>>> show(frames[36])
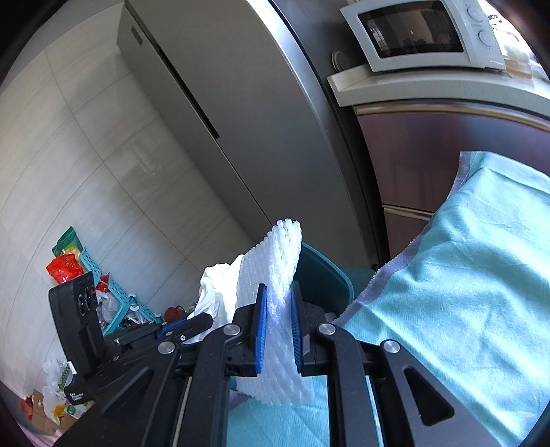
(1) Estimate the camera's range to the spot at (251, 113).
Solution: Approximately 23.0 in.
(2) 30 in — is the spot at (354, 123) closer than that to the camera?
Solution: Yes
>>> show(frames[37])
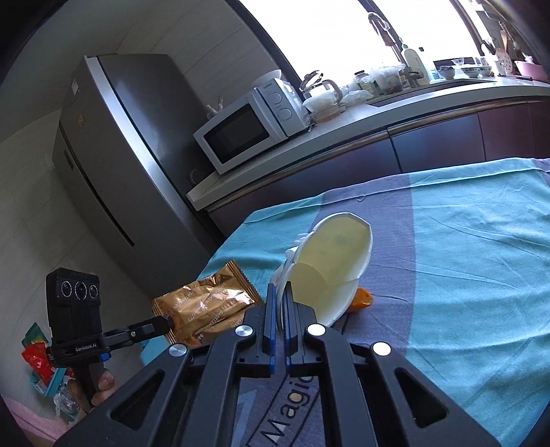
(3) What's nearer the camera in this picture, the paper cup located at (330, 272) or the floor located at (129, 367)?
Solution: Going with the paper cup.
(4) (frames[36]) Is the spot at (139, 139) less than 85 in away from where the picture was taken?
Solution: Yes
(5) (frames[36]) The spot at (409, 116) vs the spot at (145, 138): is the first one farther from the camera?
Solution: No
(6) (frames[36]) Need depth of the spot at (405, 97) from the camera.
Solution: It's about 12.8 in away.
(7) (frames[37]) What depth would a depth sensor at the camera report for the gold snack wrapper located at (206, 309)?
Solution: Its depth is about 7.1 in.
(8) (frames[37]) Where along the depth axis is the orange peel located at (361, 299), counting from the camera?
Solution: I'd say 6.9 in.
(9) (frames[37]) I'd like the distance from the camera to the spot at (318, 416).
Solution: 4.8 in, roughly.
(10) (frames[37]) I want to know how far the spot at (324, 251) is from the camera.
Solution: I'd say 6.0 in.
